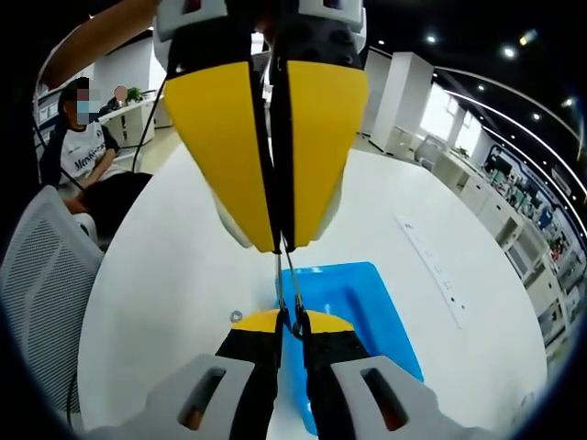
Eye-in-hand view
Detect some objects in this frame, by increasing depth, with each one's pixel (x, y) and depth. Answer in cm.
1. small metal nut: [236, 316], 19.6 cm
2. blue plastic tray: [356, 293], 23.8 cm
3. gray mesh chair: [428, 151], 221.2 cm
4. white cabinet: [161, 118], 291.3 cm

